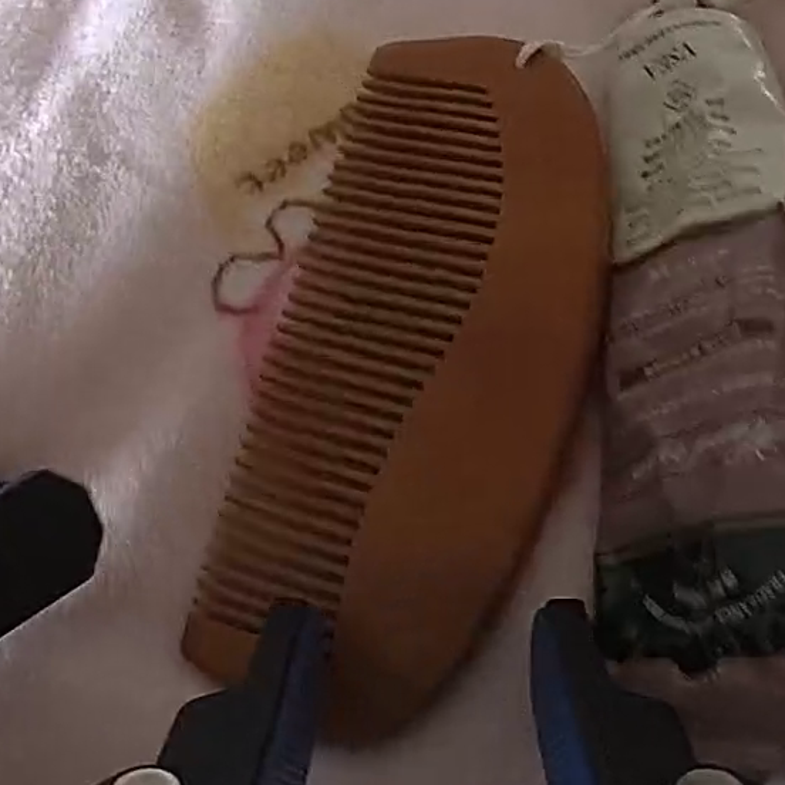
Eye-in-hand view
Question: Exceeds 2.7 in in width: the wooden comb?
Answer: no

